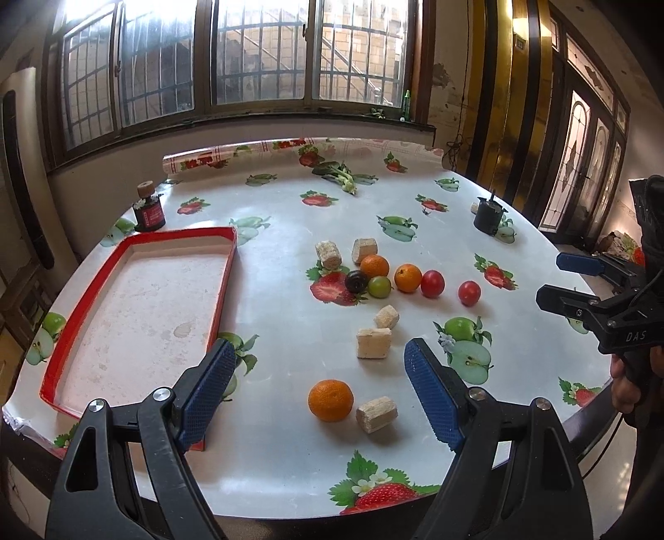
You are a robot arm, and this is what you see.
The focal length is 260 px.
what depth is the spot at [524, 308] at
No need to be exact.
29cm, roughly.
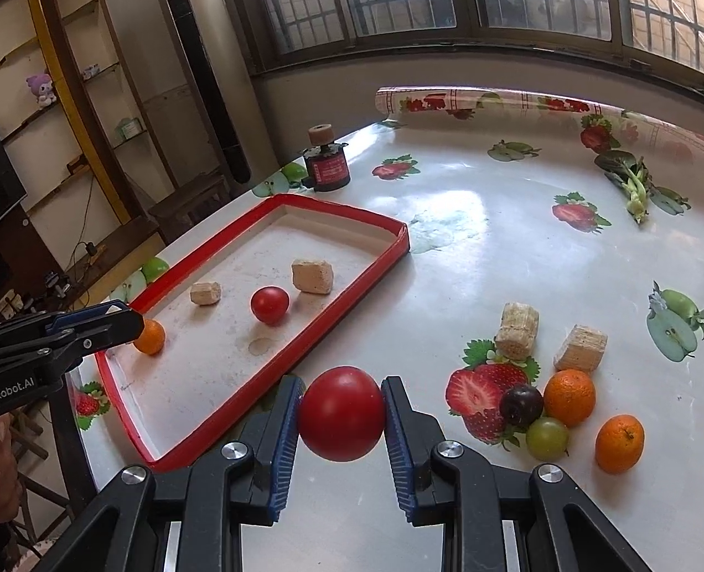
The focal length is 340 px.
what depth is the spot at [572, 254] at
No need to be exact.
29cm, roughly.
